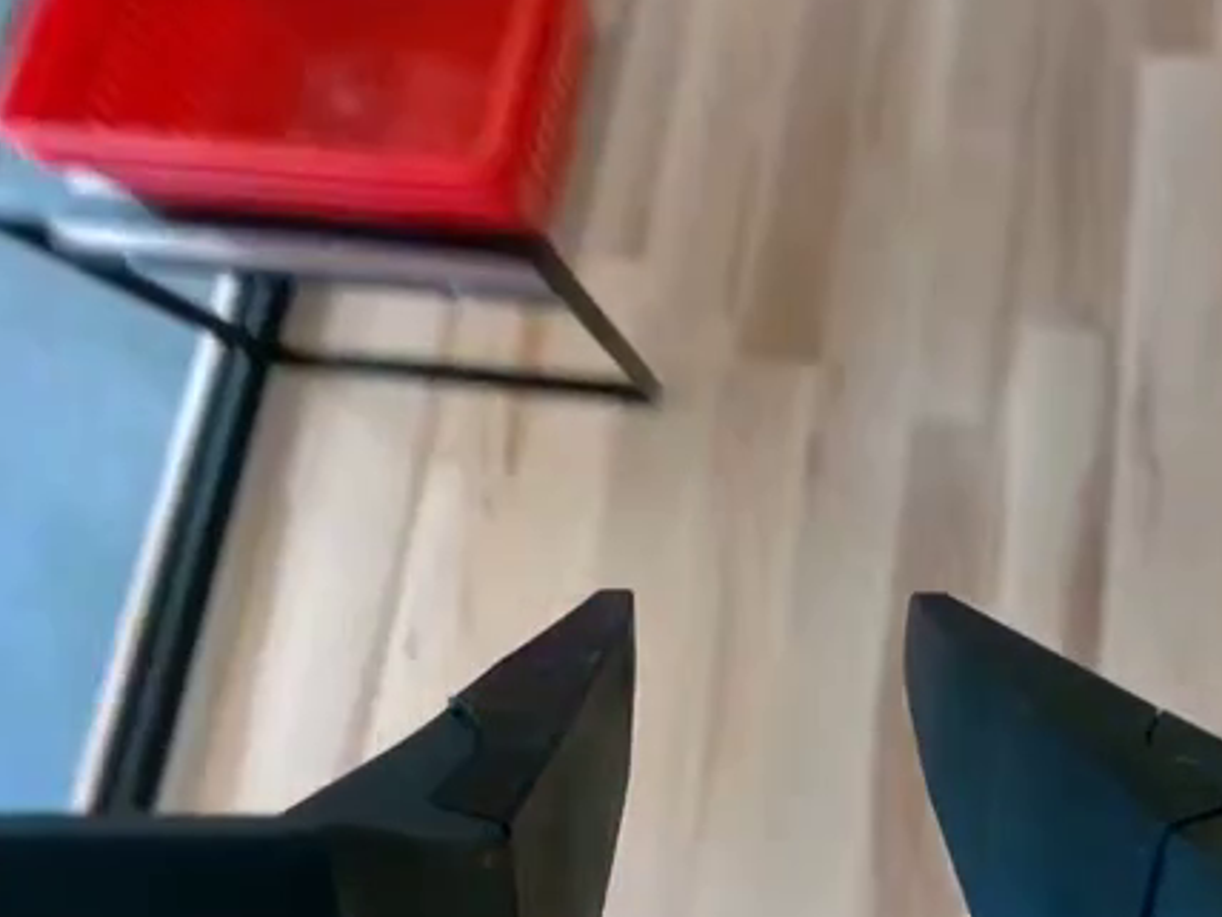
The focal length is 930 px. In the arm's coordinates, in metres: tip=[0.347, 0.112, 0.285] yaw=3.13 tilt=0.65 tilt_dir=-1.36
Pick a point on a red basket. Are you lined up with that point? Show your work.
Red basket: pixel (338, 84)
Where the gripper would land if it went straight down: (849, 715)
Gap right in the picture ≈ -0.160 m
Gap up in the picture ≈ 0.208 m
Picture right, in the arm's axes = (cos(yaw), sin(yaw)) = (cos(3.13), sin(3.13)) = (-1.000, 0.012)
Picture up, in the arm's axes = (-sin(yaw), cos(yaw)) = (-0.012, -1.000)
Move = gap right · picture right + gap up · picture up = -0.160 · (-1.000, 0.012) + 0.208 · (-0.012, -1.000) = (0.158, -0.210) m
Goal = tip + move = (0.347, 0.112) + (0.158, -0.210) = (0.505, -0.098) m
Distance to move = √(0.158² + (-0.210)²) = 0.263 m
Lined up (within 0.02 m)? 0.263 ≥ 0.02, so no
